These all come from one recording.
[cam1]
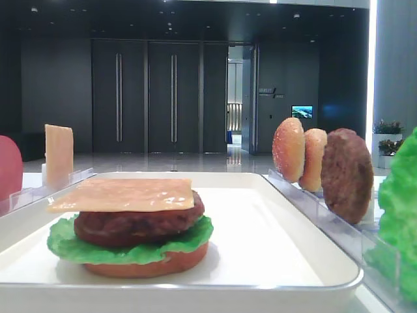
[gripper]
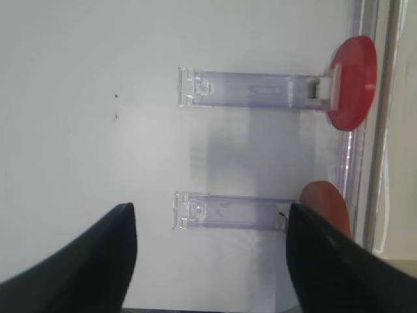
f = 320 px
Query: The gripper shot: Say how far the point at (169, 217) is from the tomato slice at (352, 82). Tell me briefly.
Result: The distance is about 21.6 centimeters.
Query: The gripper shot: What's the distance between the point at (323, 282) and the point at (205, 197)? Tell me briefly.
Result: Best guess: 25.1 centimeters.
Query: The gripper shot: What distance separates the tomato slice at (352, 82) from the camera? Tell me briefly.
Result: 26.0 centimeters from the camera.
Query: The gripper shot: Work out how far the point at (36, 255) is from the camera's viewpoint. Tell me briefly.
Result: Depth: 34.0 centimeters.
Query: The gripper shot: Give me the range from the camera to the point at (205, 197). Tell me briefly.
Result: About 33.4 centimeters.
